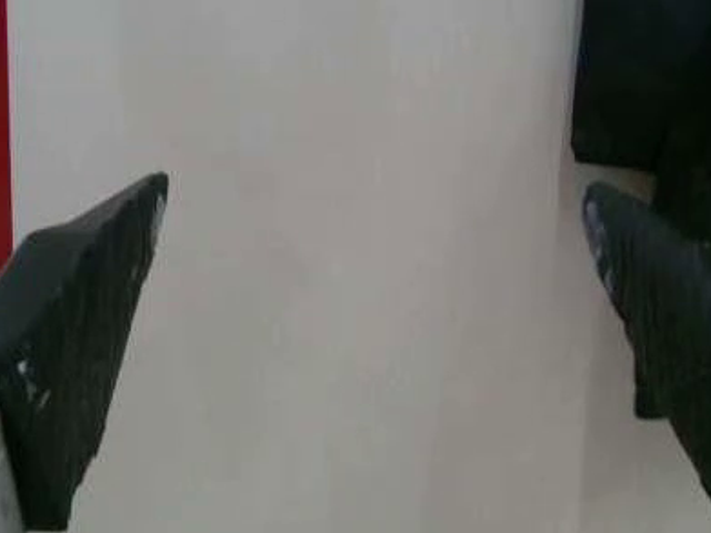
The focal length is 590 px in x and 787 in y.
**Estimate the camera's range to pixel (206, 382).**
44.6cm.

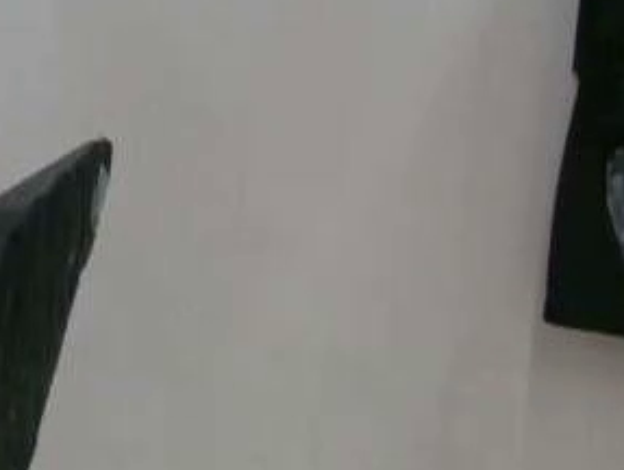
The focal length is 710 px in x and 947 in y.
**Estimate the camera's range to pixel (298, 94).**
40.3cm.

